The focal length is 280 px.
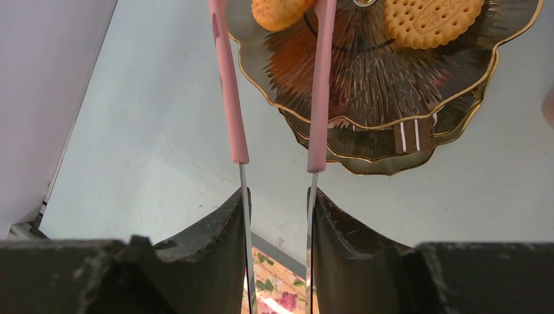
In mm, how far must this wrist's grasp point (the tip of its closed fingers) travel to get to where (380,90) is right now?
83

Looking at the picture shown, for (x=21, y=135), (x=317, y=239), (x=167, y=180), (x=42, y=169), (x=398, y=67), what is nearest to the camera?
(x=317, y=239)

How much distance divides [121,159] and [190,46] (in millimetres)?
255

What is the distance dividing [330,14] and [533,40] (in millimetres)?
361

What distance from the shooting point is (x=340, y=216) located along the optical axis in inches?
3.93

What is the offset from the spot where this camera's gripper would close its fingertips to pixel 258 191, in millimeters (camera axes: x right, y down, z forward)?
(-32, 37, 296)

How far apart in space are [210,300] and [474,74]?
0.160m

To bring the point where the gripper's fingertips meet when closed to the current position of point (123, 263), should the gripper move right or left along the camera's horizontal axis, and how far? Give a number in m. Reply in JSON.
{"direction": "left", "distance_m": 0.020}

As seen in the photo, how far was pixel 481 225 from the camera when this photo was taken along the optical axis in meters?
0.346

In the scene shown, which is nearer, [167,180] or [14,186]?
[167,180]

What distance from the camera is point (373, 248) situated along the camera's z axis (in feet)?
0.228

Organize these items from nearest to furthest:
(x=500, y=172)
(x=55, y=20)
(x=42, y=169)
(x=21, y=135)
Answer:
(x=500, y=172), (x=55, y=20), (x=21, y=135), (x=42, y=169)

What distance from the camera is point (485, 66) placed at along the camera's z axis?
0.142 m

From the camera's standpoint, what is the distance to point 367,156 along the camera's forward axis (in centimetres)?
27.0

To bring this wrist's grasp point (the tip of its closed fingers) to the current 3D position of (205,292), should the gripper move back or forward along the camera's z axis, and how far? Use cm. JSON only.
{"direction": "back", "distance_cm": 8.5}

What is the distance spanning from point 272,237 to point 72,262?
0.418 metres

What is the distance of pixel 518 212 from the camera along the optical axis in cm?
33.5

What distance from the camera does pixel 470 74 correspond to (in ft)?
0.473

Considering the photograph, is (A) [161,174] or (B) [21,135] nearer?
(A) [161,174]

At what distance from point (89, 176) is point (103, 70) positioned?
21.6cm

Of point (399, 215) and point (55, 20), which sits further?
point (55, 20)

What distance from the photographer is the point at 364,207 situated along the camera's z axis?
15.46 inches

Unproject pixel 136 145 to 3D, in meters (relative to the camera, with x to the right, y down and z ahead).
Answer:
(-0.271, -0.022, 0.529)

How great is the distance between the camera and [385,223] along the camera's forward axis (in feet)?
1.258

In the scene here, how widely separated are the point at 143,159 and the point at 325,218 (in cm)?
50.3

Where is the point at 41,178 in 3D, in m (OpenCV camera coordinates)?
(-0.545, 0.049, 0.637)

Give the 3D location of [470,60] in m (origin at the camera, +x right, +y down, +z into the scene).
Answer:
(0.100, -0.051, 0.146)
